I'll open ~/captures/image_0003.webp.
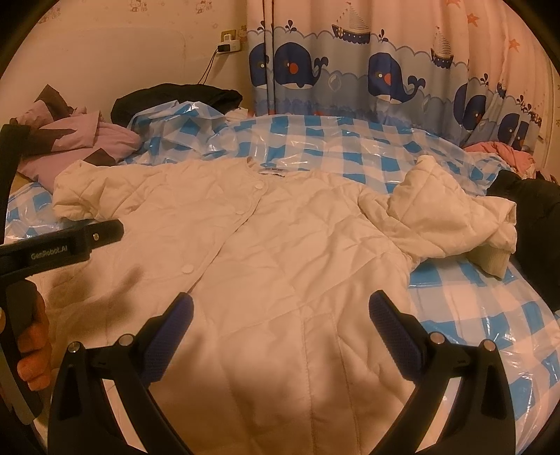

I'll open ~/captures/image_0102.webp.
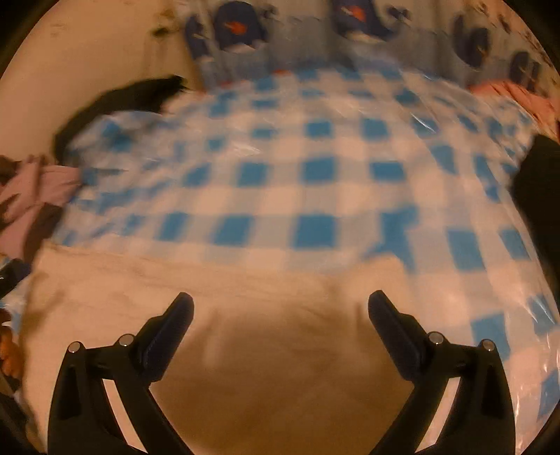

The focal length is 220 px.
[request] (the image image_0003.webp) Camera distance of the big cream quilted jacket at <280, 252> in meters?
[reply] 0.260 meters
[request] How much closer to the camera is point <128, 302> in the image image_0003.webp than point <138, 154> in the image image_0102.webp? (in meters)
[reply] 0.254 meters
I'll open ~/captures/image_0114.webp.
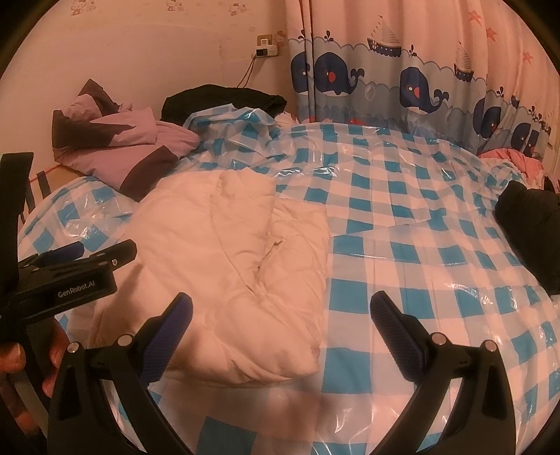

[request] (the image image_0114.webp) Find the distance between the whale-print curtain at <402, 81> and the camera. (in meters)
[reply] 0.669 meters
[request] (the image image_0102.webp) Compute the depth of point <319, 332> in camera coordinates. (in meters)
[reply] 0.175 meters
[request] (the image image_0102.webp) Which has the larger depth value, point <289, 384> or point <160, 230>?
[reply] point <160, 230>
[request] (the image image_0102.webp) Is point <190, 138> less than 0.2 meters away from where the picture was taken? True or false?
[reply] false
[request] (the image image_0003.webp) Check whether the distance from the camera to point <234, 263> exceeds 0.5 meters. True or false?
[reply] false
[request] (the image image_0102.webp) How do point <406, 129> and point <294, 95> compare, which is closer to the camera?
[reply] point <406, 129>
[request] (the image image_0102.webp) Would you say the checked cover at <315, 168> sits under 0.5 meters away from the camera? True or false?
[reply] true
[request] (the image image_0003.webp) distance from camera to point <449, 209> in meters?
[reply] 0.231 meters
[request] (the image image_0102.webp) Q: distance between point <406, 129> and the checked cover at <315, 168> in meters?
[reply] 0.211 meters
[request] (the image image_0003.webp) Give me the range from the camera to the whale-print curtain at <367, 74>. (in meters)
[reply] 0.653 meters
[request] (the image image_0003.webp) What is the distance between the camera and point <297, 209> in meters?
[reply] 0.335 meters
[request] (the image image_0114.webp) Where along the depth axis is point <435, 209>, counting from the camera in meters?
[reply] 0.473 meters
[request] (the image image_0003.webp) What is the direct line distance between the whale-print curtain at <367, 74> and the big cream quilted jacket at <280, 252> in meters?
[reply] 0.865 meters
